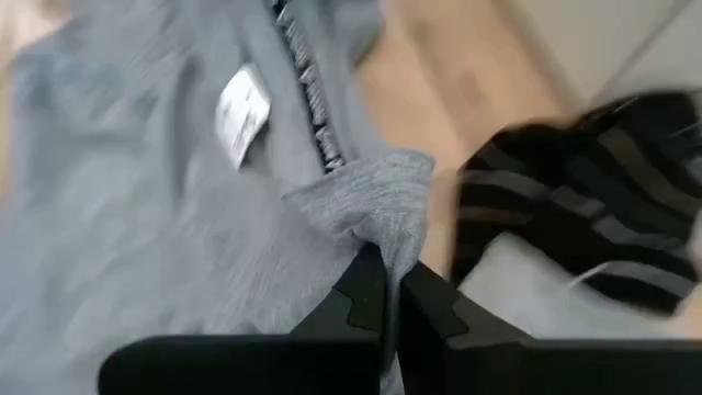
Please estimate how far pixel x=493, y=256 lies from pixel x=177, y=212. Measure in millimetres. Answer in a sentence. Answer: As the crow flies, pixel x=493, y=256 to pixel x=177, y=212 is 175 mm.
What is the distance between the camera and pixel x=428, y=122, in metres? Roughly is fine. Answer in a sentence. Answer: Relative to the camera, pixel x=428, y=122 sits at a depth of 0.23 m.
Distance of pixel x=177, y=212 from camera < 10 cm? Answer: no
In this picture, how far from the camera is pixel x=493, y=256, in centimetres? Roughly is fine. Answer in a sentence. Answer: From the lens, pixel x=493, y=256 is about 19 cm away.
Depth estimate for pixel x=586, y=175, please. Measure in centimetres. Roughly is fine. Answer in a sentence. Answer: Pixel x=586, y=175 is at a depth of 19 cm.
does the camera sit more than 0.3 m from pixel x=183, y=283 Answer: no
